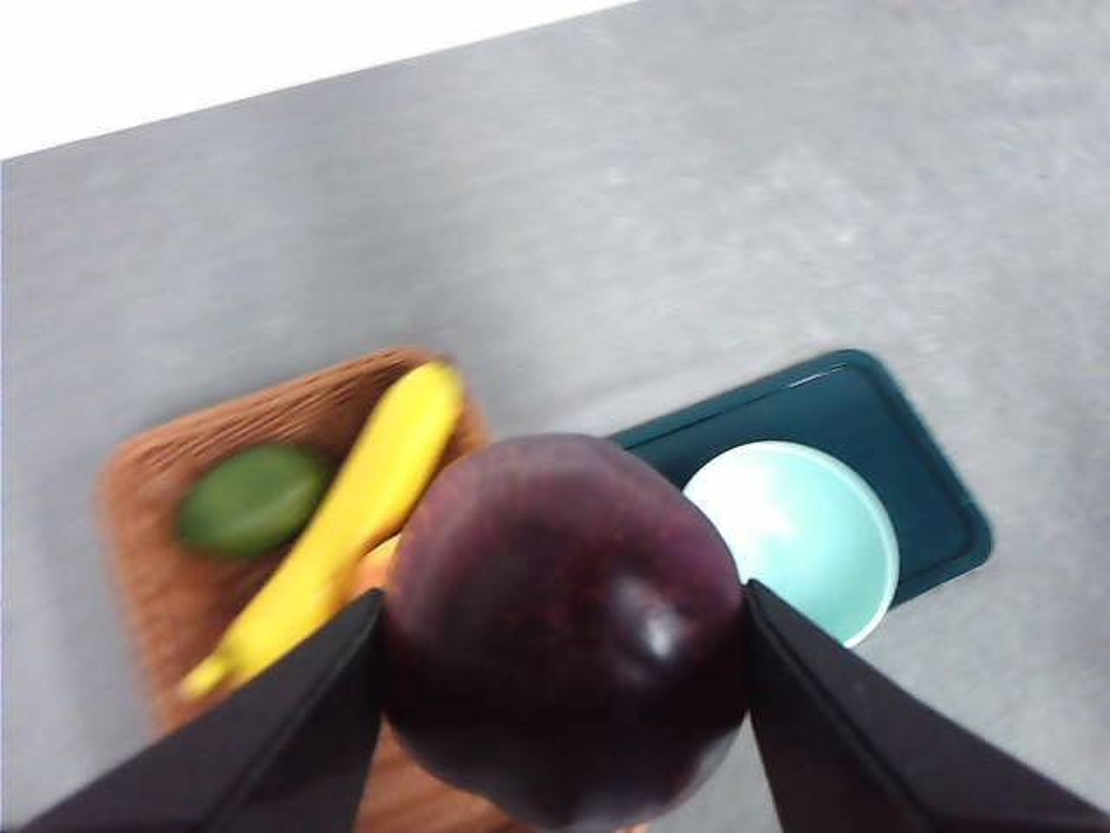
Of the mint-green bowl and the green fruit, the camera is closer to the green fruit.
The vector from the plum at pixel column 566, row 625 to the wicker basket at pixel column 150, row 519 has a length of 0.389 meters.
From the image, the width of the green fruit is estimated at 0.057 meters.
